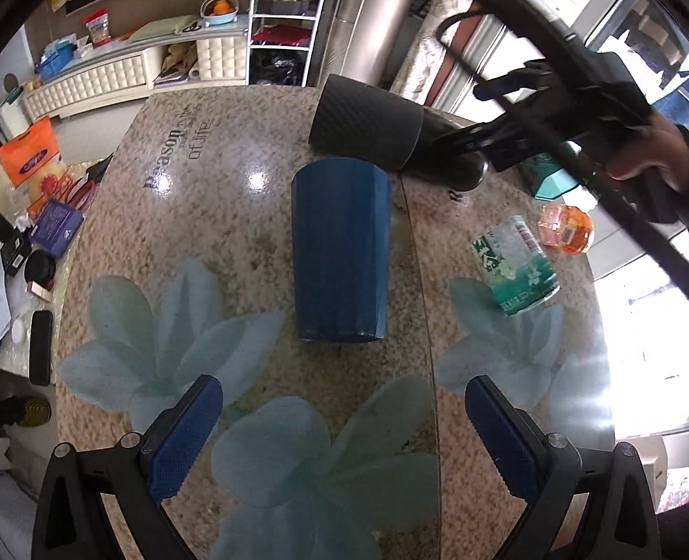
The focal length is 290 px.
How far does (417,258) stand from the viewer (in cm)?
25.9

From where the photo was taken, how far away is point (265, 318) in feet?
0.689

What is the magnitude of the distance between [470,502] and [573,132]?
291mm

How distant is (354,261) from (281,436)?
5.13 inches

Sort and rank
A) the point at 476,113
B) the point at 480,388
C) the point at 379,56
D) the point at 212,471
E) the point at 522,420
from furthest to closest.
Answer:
the point at 476,113
the point at 379,56
the point at 212,471
the point at 480,388
the point at 522,420

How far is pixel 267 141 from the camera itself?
27.6 centimetres

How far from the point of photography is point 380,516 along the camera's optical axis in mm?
168

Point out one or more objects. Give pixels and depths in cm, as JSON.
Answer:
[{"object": "small green-labelled bottle", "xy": [516, 266], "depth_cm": 21.7}, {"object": "stone-patterned bench", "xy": [212, 244], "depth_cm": 22.2}, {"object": "orange jar", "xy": [566, 228], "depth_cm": 27.3}, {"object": "blue cup", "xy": [340, 251], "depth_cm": 17.4}]

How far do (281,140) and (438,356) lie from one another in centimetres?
26.0

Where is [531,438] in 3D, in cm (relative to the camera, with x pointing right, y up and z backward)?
(5.6, -4.6, -6.4)

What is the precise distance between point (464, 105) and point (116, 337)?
178.1cm

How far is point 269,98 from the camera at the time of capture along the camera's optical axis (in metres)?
0.307

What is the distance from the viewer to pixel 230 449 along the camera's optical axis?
6.63 inches

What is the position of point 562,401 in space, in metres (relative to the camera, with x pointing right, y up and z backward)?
(0.246, -0.133, -0.240)

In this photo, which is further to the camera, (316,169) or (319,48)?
(319,48)

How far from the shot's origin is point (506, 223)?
0.742ft

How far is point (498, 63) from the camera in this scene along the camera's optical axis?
1048 millimetres

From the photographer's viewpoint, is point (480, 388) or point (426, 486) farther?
point (426, 486)
